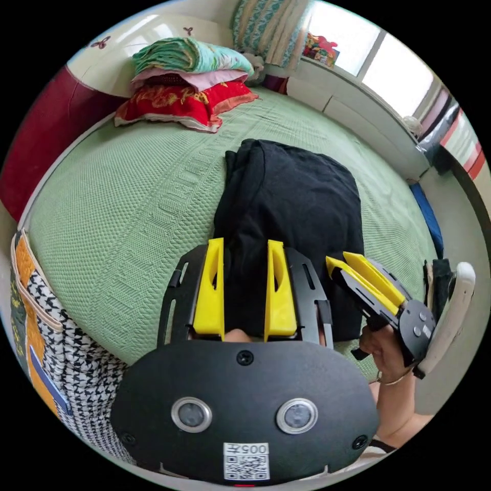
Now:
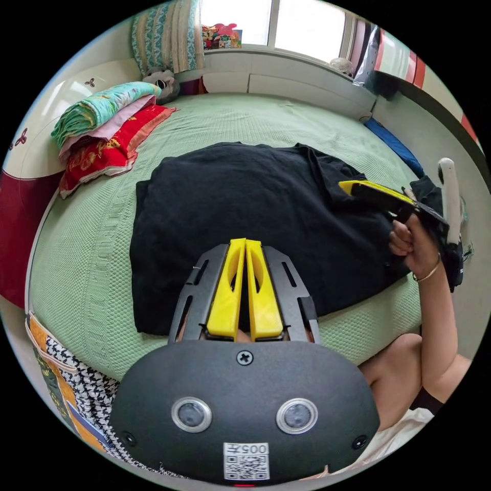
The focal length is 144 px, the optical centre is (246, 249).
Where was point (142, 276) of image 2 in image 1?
[238, 261]
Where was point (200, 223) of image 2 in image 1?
[307, 232]
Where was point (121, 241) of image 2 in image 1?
[203, 205]
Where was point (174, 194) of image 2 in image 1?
[285, 189]
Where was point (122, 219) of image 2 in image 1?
[205, 181]
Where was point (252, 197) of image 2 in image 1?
[344, 227]
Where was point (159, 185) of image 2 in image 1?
[268, 170]
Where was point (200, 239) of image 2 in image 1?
[305, 246]
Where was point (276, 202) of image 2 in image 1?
[357, 239]
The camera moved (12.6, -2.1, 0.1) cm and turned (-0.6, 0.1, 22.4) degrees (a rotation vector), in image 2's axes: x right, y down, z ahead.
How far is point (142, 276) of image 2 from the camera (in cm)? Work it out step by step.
Match in image 1: (238, 261)
Lens distortion: too large to triangulate
Estimated depth ≈ 15.1 cm
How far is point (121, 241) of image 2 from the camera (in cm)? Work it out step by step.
Match in image 1: (203, 205)
Lens distortion: too large to triangulate
Estimated depth ≈ 18.2 cm
